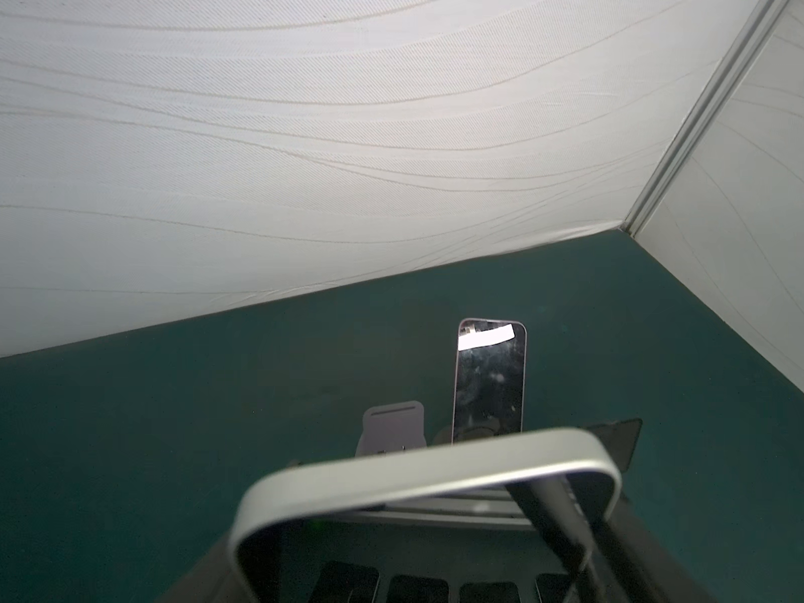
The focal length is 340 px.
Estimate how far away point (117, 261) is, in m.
0.40
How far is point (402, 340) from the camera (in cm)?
50.1
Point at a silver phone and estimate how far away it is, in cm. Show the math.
Position in the image: (492, 342)
Edges: (455, 379), (524, 383)
Size in the image = sqrt((524 - 455)**2 + (383 - 379)**2) = 69 px
Real size ~ 7.0 cm
Distance from the camera = focal length * real size / size in the image = 340 * 7.0 / 69 = 34.5 cm
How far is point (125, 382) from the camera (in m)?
0.42
